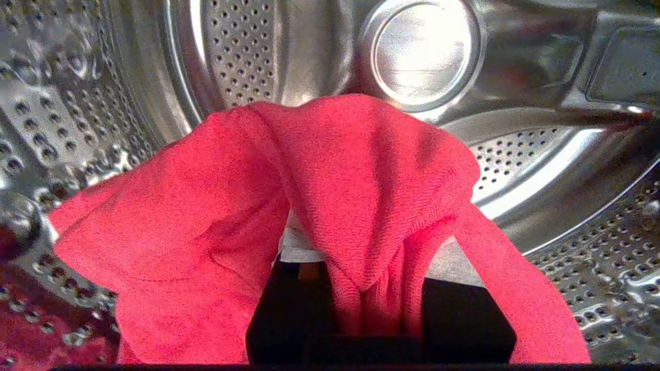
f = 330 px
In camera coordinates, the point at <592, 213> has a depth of 380 mm.
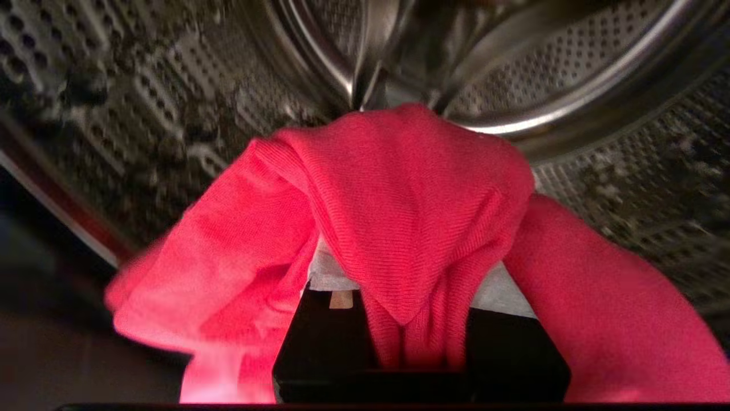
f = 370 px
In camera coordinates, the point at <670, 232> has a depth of 356 mm.
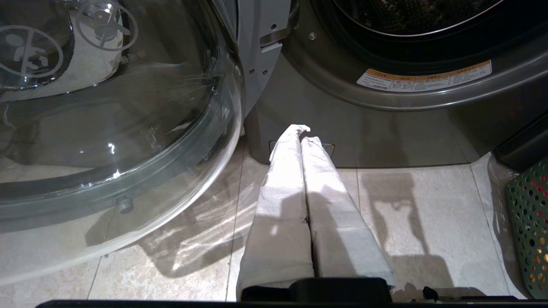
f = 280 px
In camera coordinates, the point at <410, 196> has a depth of 783 mm.
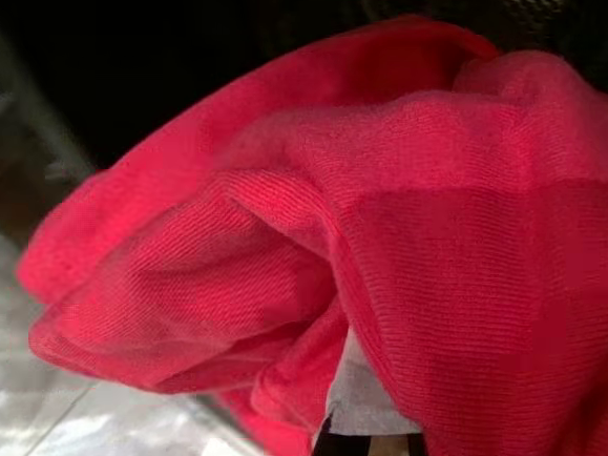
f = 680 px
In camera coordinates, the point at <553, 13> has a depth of 602 mm.
